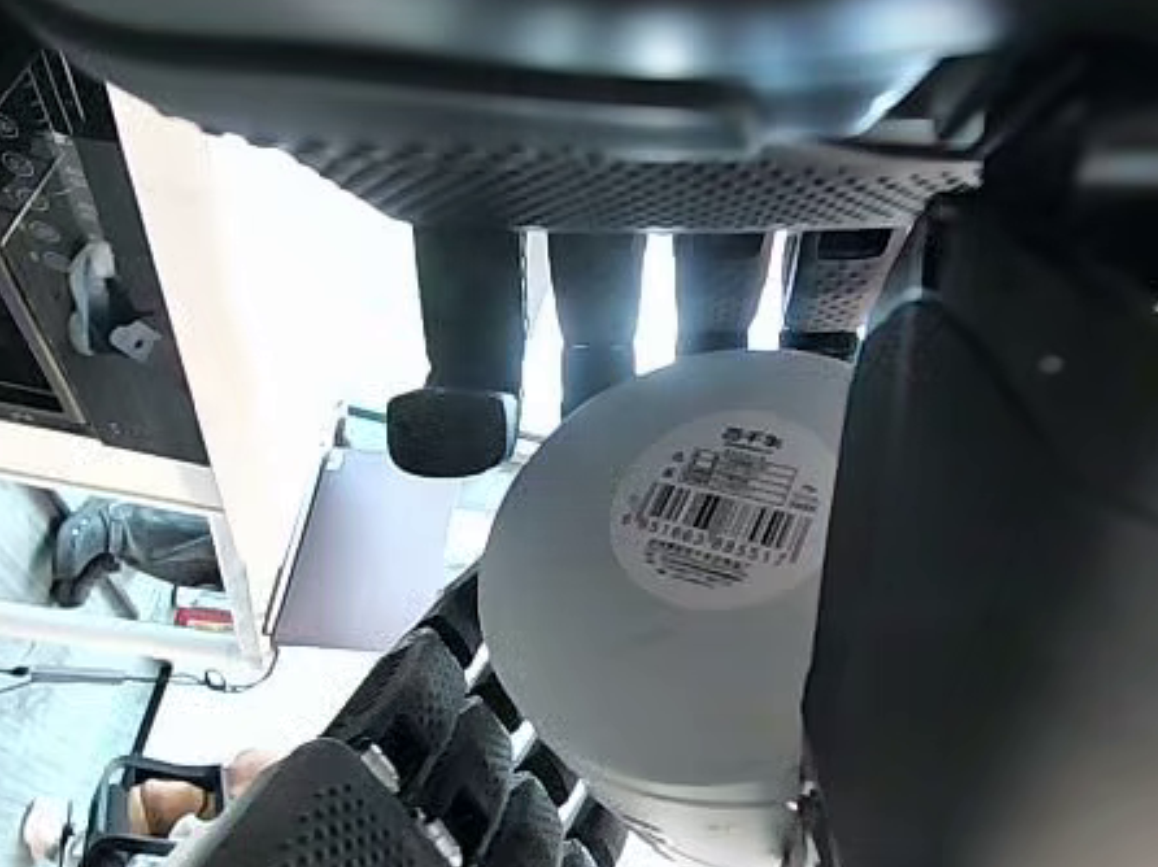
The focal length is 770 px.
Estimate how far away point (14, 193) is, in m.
0.445
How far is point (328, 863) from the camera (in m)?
0.097
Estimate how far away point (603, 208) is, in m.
0.083
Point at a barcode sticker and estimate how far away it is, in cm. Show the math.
Position in the image: (723, 507)
Edges: (723, 416), (723, 606)
Size in pixels = 606 - 416 = 190 px
True size ~ 2.7 cm
Distance = focal length * true size / size in pixels = 770 * 2.7 / 190 = 10.9 cm
